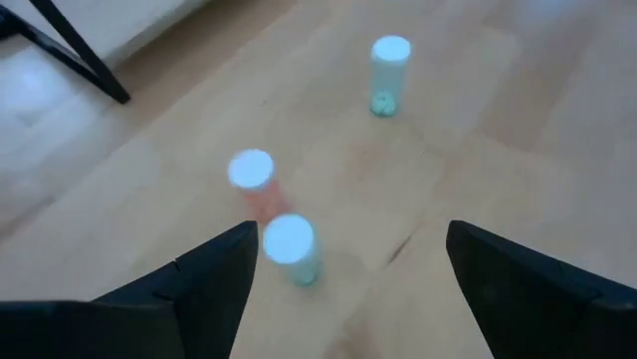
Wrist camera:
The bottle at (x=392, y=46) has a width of 2.4cm.
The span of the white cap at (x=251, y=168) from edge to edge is 2.7cm.
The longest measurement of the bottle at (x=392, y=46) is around 6.4cm.
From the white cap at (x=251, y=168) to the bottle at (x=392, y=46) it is 13.3cm.
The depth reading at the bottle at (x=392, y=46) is 22.8cm.
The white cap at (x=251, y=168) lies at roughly 18.5cm from the camera.
